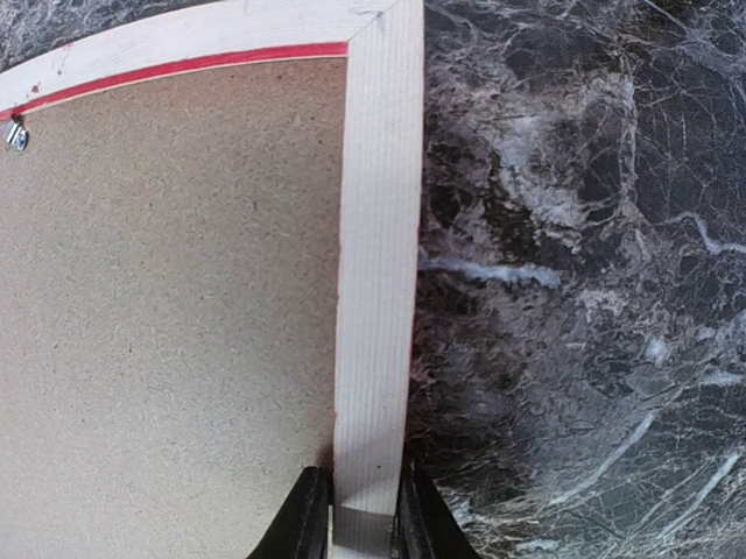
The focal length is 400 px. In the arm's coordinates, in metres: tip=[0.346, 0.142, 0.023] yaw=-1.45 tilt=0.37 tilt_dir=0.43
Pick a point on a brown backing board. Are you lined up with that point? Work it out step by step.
Brown backing board: at (169, 214)
Spot straight below the gripper: (365, 474)
Gap right in the image: about -0.056 m
Gap up in the image: about 0.070 m
Image right, in the arm's axes = (cos(yaw), sin(yaw)) = (cos(-1.45), sin(-1.45)) = (0.121, -0.993)
Image up, in the arm's axes = (-sin(yaw), cos(yaw)) = (0.993, 0.121)
Move = gap right * image right + gap up * image up = -0.056 * (0.121, -0.993) + 0.070 * (0.993, 0.121) = (0.063, 0.064) m
New position = tip + move = (0.346, 0.142) + (0.063, 0.064) = (0.409, 0.206) m
Length of the move = sqrt(0.063^2 + 0.064^2) = 0.090 m
Lined up (within 0.02 m)? 0.090 >= 0.02, so no
